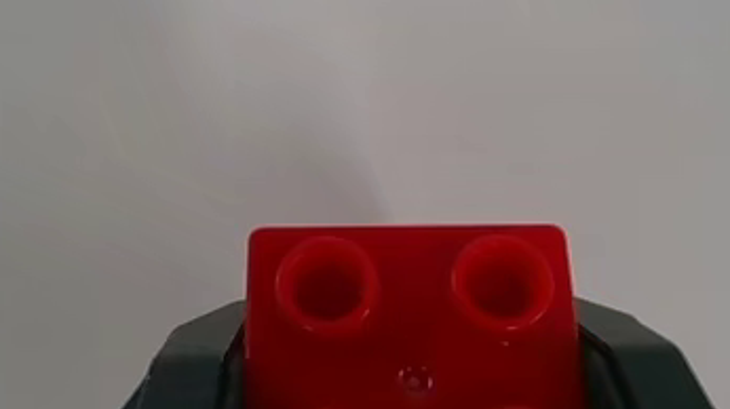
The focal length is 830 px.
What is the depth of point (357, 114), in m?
0.157
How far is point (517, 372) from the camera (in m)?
0.078
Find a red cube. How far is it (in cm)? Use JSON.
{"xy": [414, 382], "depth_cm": 7.8}
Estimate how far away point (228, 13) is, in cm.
16.5
